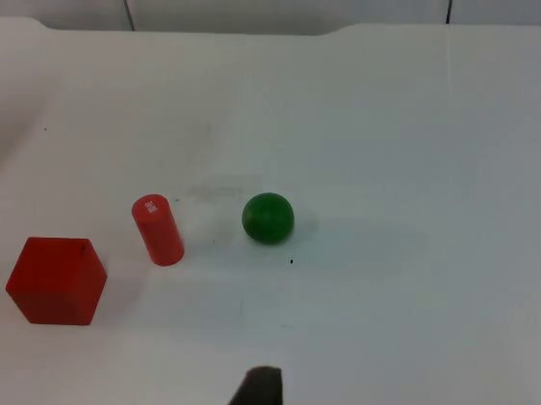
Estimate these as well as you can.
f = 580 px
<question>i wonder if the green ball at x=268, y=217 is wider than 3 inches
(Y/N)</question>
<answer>N</answer>
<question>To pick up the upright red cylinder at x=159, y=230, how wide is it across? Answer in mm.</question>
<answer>Probably around 28 millimetres.</answer>
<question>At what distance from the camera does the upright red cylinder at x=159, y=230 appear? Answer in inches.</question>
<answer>The depth is 18.2 inches.</answer>
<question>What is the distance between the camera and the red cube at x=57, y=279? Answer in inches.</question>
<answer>Roughly 16.7 inches from the viewpoint.</answer>
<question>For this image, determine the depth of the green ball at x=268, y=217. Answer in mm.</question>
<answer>481 millimetres from the camera.</answer>
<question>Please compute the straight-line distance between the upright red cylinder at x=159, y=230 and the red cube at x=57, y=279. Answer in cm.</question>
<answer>About 8.2 centimetres apart.</answer>
